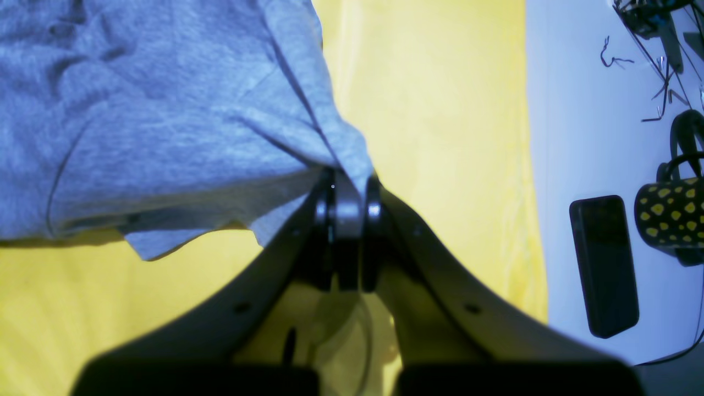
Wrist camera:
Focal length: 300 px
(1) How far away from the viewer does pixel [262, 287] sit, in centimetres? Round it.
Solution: 6 cm
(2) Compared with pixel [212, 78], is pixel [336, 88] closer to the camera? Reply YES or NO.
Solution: NO
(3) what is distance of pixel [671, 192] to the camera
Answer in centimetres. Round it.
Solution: 33 cm
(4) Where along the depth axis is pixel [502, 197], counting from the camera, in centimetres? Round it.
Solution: 28 cm
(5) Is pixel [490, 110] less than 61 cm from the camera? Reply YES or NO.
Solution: YES
